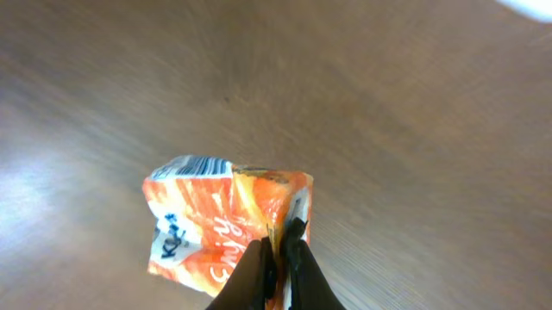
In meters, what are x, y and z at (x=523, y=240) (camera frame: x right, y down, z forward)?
(0.190, 0.066, 0.211)

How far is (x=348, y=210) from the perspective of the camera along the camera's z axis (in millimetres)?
215

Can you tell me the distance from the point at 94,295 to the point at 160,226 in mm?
171

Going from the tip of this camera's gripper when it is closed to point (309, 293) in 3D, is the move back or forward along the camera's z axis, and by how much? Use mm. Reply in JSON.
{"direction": "back", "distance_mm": 35}

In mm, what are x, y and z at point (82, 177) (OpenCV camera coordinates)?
(-153, 19, 222)

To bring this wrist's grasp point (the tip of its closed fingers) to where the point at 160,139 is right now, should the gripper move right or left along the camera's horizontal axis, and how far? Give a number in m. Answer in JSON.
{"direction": "left", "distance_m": 0.087}

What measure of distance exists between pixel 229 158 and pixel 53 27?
171 mm

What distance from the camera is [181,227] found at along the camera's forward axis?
0.114 m

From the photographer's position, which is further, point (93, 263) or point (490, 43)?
point (93, 263)

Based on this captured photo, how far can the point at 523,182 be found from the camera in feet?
0.683

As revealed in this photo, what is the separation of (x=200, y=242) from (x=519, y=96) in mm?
242

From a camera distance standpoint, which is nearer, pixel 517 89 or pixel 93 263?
pixel 517 89

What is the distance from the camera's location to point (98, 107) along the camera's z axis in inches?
8.55

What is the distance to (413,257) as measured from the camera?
21.5cm

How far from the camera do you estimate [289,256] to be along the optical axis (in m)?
0.081

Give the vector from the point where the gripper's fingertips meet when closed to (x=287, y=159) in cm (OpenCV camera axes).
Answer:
(1.1, -3.1, 11.9)

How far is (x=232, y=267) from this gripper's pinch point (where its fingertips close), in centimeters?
1.7

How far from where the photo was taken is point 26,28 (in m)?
0.215

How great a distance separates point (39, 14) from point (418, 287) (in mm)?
363

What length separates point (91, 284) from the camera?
8.97 inches

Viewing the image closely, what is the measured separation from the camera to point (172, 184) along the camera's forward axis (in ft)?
0.356

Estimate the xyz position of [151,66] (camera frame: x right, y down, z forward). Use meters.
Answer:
(-0.094, -0.067, 0.213)

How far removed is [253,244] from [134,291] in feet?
0.642

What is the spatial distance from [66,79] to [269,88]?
15.9 centimetres
